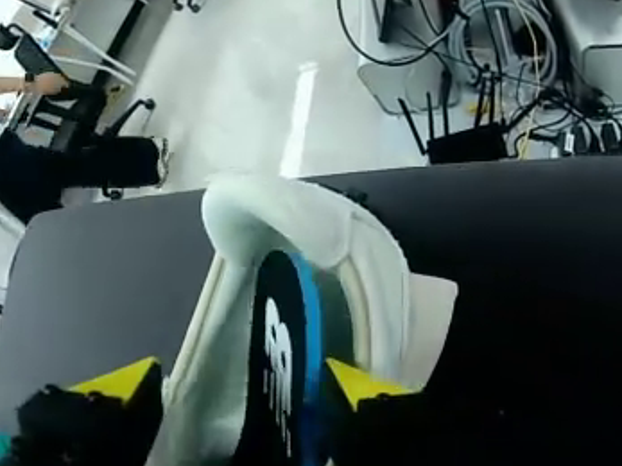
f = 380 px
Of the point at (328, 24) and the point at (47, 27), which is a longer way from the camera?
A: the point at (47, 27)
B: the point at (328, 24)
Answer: A
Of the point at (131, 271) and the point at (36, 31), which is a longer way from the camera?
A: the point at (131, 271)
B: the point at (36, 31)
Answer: B
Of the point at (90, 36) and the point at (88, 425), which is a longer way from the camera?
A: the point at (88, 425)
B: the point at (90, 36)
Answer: B
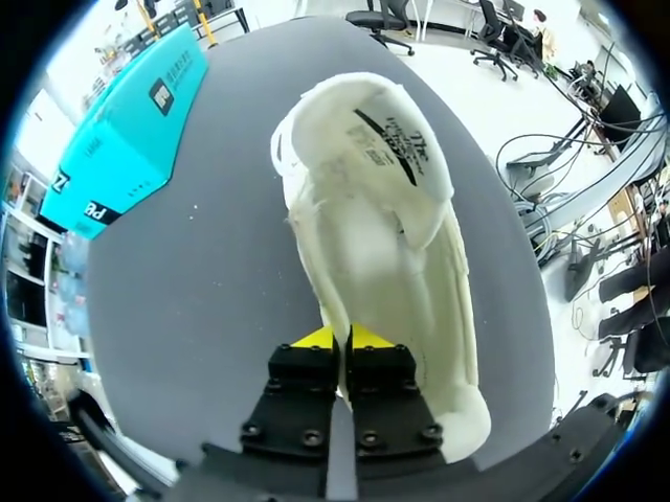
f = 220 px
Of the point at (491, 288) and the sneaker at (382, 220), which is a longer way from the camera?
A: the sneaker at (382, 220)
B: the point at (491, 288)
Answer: B
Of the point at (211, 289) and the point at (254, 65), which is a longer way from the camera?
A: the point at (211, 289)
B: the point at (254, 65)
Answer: B
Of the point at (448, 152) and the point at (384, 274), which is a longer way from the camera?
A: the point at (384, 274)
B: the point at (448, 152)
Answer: B
